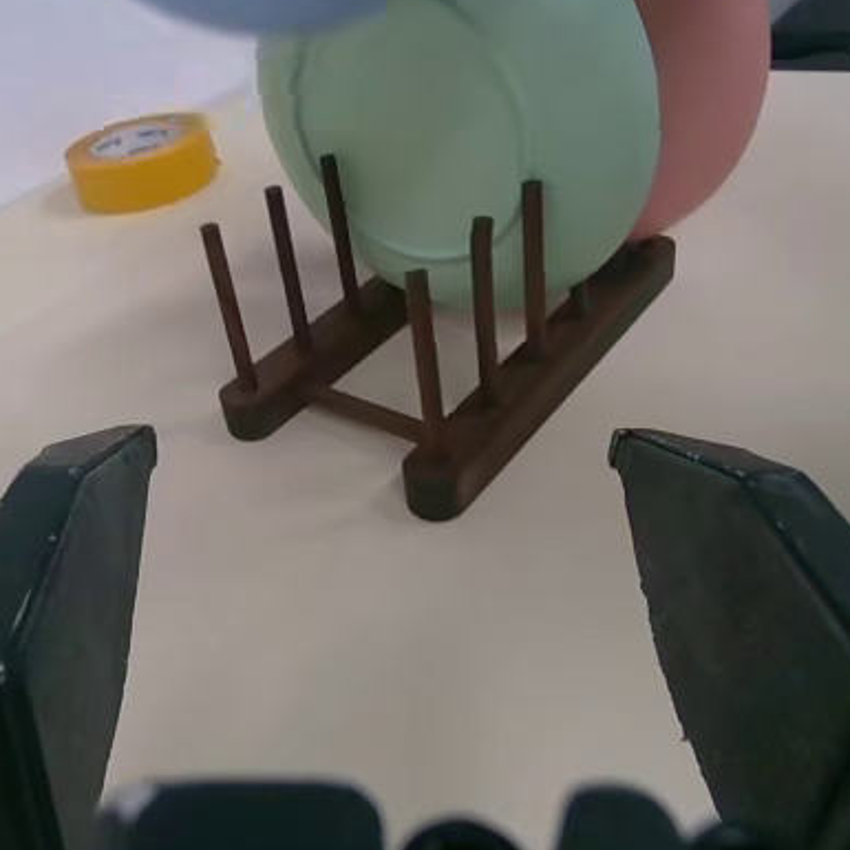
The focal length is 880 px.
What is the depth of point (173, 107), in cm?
72.0
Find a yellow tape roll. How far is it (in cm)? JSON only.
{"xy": [135, 166], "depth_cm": 56.6}
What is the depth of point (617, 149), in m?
0.28
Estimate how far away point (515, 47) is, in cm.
27.6
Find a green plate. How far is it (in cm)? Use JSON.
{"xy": [504, 73], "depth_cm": 28.3}
